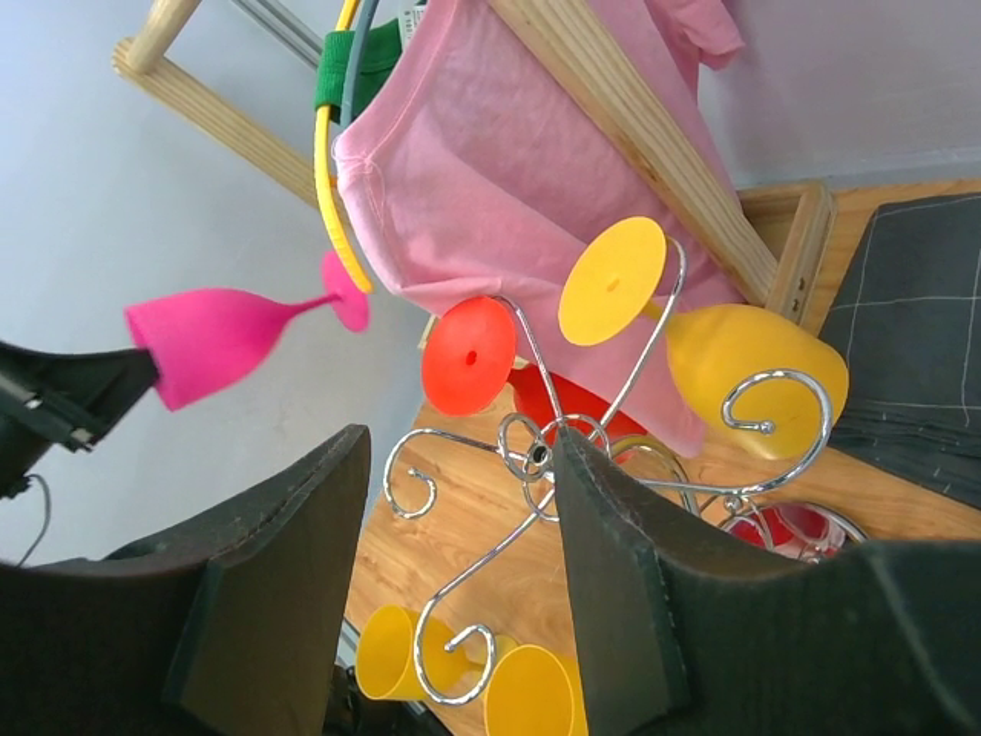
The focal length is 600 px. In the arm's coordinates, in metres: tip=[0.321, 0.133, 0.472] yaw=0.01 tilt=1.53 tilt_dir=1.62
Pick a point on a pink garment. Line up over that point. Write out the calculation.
Pink garment: pixel (479, 177)
Spot straight below the gripper: (896, 680)
Gap right in the image ~ -0.062 m
Gap up in the image ~ 0.242 m
Image right, in the arm's axes = (cos(yaw), sin(yaw)) = (cos(0.01), sin(0.01)) = (1.000, 0.010)
Image up, in the arm's axes = (-sin(yaw), cos(yaw)) = (-0.010, 1.000)
Move = gap right * image right + gap up * image up = -0.062 * (1.000, 0.010) + 0.242 * (-0.010, 1.000) = (-0.064, 0.241) m
Goal = tip + move = (0.321, 0.133) + (-0.064, 0.241) = (0.257, 0.374) m
Length of the move = sqrt((-0.064)**2 + 0.241**2) = 0.249 m
Already lined up (within 0.02 m)? 0.249 >= 0.02, so no
